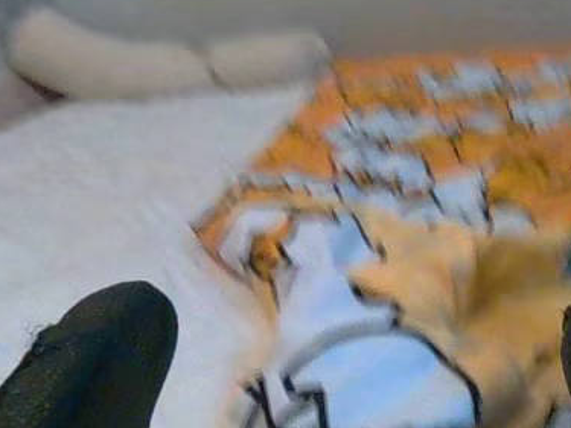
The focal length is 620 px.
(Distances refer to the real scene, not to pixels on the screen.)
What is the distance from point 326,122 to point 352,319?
2.535ft

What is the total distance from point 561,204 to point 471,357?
1.154 feet

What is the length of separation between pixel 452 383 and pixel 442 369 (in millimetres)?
12

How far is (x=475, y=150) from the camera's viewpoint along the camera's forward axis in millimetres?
895

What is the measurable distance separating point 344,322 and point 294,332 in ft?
0.117

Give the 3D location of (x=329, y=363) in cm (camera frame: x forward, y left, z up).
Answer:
(39.6, -2.9, -9.8)

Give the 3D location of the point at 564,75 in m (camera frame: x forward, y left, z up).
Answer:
(1.170, -0.527, 0.260)

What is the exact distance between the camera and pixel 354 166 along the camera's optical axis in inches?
36.64

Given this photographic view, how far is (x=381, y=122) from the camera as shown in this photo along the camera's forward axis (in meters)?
1.095

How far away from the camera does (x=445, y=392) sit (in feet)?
1.257

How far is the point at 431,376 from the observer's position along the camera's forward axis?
15.47 inches

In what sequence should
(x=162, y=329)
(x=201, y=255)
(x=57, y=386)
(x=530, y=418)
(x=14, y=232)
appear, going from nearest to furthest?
(x=57, y=386) → (x=162, y=329) → (x=530, y=418) → (x=201, y=255) → (x=14, y=232)

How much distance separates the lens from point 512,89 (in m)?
1.124

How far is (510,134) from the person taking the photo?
0.921 meters

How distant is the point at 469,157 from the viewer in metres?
0.867

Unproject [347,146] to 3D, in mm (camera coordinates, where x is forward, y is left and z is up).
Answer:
(1014, -102, 106)

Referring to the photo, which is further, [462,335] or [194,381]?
[194,381]

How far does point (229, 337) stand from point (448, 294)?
0.707ft

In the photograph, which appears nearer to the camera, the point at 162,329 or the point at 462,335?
the point at 162,329

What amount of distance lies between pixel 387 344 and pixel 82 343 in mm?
354

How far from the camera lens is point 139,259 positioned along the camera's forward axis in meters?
0.765

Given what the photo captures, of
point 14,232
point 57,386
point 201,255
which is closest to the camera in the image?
point 57,386

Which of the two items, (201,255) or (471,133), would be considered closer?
(201,255)
